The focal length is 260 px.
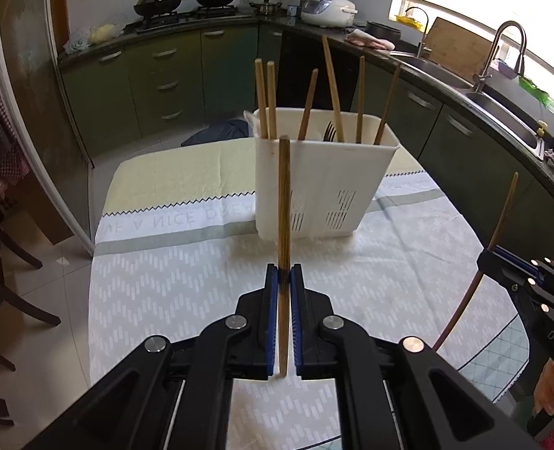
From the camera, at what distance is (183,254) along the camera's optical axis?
31.4cm

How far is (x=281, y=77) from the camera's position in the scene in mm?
1381

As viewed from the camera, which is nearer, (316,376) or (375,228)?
(316,376)

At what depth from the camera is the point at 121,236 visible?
319 millimetres

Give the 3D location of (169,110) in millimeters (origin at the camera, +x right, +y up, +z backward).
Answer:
(-713, 741, -1468)

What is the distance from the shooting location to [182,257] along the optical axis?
12.24 inches

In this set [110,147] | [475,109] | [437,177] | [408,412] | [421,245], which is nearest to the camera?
[408,412]

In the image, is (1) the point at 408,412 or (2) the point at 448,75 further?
(2) the point at 448,75

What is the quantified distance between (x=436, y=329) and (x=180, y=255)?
343 millimetres

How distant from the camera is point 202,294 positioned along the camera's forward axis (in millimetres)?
284

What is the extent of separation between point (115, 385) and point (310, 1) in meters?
1.668

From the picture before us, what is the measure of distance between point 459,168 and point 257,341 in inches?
36.70

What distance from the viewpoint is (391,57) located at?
812 millimetres

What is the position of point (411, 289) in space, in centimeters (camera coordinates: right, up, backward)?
(17.7, -8.9, -30.1)

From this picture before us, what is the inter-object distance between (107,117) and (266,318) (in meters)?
1.697

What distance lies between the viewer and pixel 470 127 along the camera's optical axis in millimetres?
612

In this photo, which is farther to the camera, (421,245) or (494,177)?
(494,177)

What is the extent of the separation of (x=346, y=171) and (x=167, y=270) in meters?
0.239

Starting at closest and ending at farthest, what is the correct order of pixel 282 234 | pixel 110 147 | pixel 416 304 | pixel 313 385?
pixel 282 234 < pixel 313 385 < pixel 416 304 < pixel 110 147

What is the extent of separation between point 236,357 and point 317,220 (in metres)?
0.252

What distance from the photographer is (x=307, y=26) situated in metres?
1.105

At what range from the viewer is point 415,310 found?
11.14 inches

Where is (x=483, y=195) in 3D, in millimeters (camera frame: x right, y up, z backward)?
(699, 89, -659)
